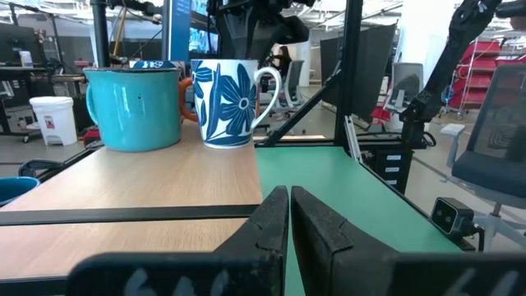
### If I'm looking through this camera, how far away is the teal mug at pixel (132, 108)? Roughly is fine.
0.30 m

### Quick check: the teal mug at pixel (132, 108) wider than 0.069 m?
yes

